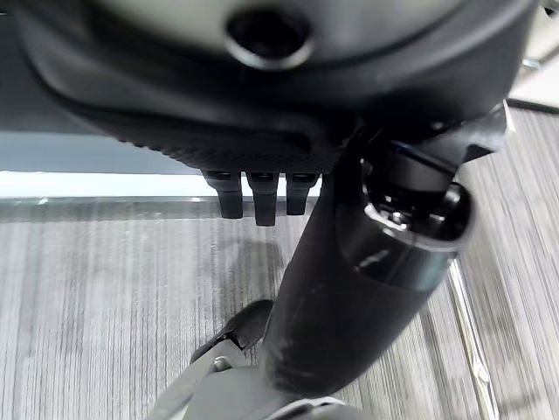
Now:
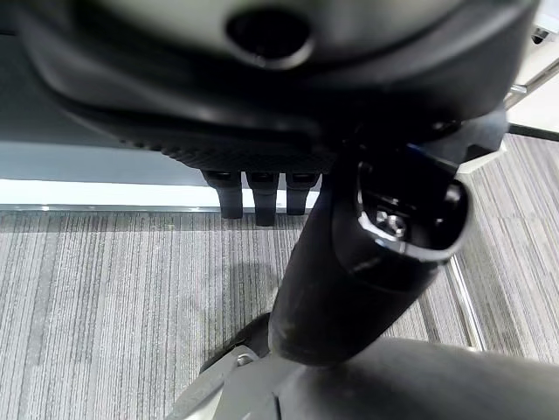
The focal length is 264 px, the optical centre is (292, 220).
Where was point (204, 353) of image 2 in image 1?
[195, 342]
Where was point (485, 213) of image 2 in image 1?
[487, 194]
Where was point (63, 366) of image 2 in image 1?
[54, 356]
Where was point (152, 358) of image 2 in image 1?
[142, 347]
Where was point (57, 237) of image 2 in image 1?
[41, 227]
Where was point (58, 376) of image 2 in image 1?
[50, 367]
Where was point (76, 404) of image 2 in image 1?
[69, 394]
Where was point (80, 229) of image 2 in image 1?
[65, 219]
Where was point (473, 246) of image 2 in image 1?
[473, 230]
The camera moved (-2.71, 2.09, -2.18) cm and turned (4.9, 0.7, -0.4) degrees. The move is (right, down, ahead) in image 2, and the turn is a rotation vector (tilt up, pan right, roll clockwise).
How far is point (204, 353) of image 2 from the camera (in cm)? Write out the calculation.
In image 1: (195, 342)
Lens distortion: small
Corrected for the turn = (195, 342) rotated by (-4.9, -0.7, 0.4) degrees = (186, 371)
Shift in x = 186 − 204 = -18 px
Pixels from centre = 186 − 292 = -106 px
Depth = (focal length × move right − pixels from centre × move ahead) ÷ shift = (264 × (-2.71) − (-106) × (-2.18)) ÷ (-18) = (-715.44 − 231.08) ÷ (-18) = -946.52 ÷ (-18) = 52.6 cm
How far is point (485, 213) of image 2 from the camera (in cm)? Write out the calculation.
In image 1: (487, 194)
Lens distortion: small
Corrected for the turn = (487, 194) rotated by (-4.9, -0.7, 0.4) degrees = (481, 218)
Shift in y = 218 − 213 = 5 px, too small to triangulate
Estimated depth ≈ 87.6 cm
